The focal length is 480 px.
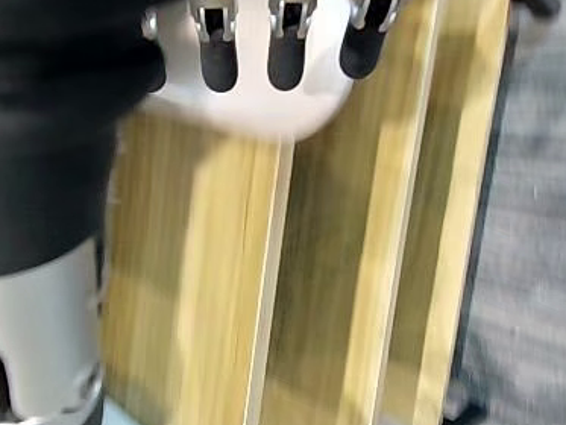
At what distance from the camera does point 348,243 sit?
47.9cm

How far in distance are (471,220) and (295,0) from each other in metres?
0.524

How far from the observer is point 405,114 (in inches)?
17.75

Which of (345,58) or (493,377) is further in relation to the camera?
(493,377)

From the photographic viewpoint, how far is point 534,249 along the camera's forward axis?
0.659 meters

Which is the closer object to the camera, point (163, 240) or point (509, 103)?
point (163, 240)

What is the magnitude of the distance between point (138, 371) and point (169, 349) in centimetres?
4.6

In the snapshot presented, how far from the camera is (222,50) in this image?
16.2cm

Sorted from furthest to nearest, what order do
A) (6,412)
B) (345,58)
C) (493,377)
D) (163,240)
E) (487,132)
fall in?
(493,377) → (487,132) → (163,240) → (345,58) → (6,412)

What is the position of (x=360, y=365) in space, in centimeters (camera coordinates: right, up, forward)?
(6.8, -14.0, 47.7)

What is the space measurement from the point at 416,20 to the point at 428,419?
463mm

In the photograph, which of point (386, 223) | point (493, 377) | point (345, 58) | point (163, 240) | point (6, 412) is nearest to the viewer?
point (6, 412)

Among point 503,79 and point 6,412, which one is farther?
point 503,79

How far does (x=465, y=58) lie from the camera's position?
1.931 ft

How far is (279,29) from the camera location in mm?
157

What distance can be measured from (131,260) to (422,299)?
0.373m

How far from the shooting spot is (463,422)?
646mm

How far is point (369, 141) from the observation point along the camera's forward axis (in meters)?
0.466

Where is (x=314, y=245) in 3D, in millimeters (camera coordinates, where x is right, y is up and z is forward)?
(30, -31, 493)

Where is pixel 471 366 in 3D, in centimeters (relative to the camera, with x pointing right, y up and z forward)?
(24.1, -20.1, 70.7)

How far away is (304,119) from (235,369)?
176 millimetres

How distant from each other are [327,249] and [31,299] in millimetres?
436

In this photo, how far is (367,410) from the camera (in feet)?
1.554
